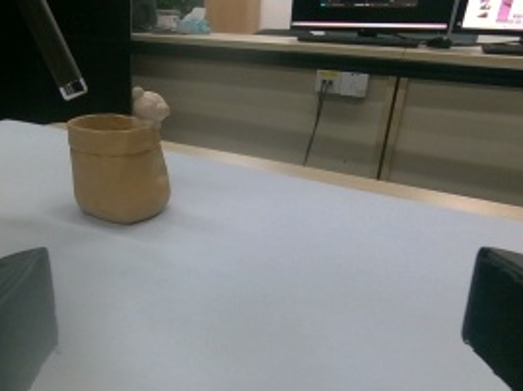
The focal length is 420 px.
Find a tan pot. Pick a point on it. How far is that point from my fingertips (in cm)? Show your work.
Where the fingertips would meet: at (254, 257), depth ≈ 11.2 cm
Tan pot: at (119, 168), depth ≈ 33.8 cm
Forward = object depth − fingertip depth = 33.8 − 11.2 = 22.6 cm
Right of the fingertips ≈ -9.0 cm
Down from the fingertips ≈ -5.8 cm
Distance = √(forward² + right² + down²) = √(22.6² + (-9.0)² + (-5.8)²) = 25.0 cm
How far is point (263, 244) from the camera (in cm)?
33.5
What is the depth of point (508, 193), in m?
1.356
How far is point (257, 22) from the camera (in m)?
2.198
